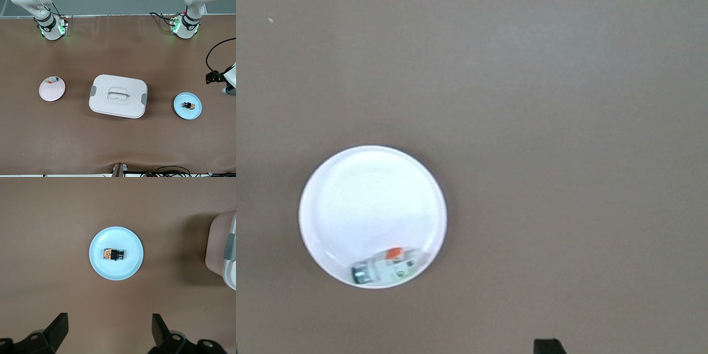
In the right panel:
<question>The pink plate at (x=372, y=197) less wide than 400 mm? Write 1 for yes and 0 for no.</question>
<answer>1</answer>
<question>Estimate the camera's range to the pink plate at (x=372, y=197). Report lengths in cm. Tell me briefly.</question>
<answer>The depth of the pink plate at (x=372, y=197) is 64.0 cm.</answer>
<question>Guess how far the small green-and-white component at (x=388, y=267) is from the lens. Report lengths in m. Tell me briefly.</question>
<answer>From the lens, the small green-and-white component at (x=388, y=267) is about 0.621 m away.</answer>
